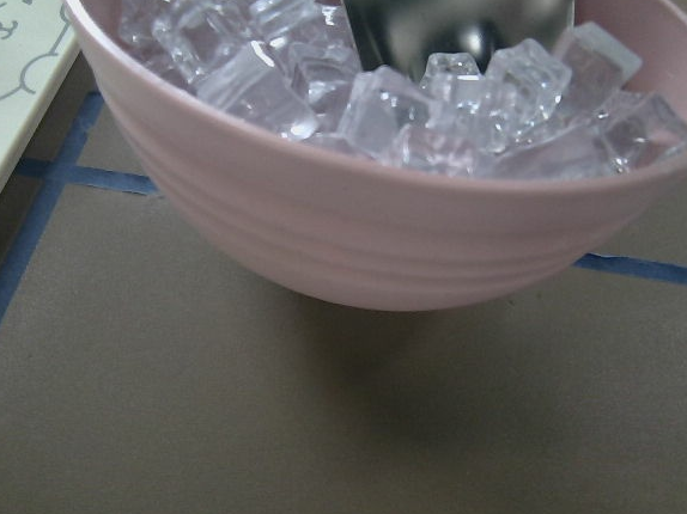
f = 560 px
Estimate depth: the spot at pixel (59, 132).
Roughly 25.9 cm.
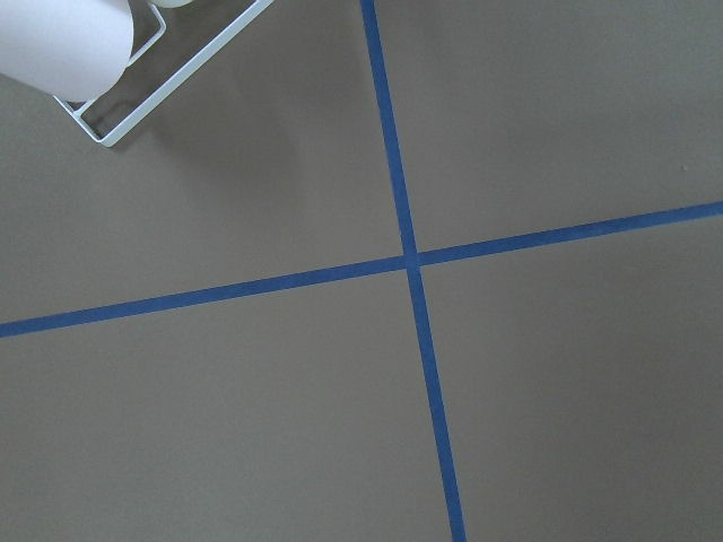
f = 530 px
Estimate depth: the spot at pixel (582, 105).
Roughly 37.9 cm.
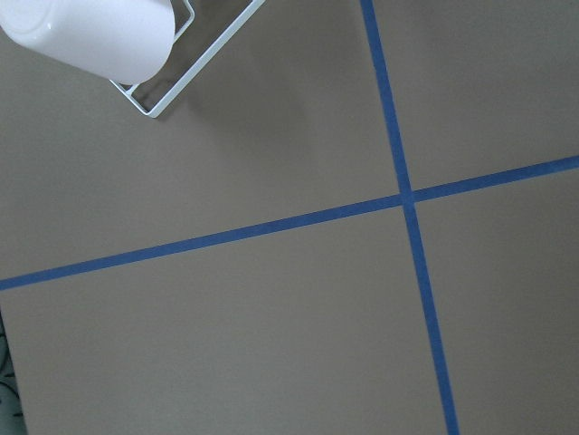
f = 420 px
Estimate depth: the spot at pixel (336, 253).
Roughly 36.7 cm.
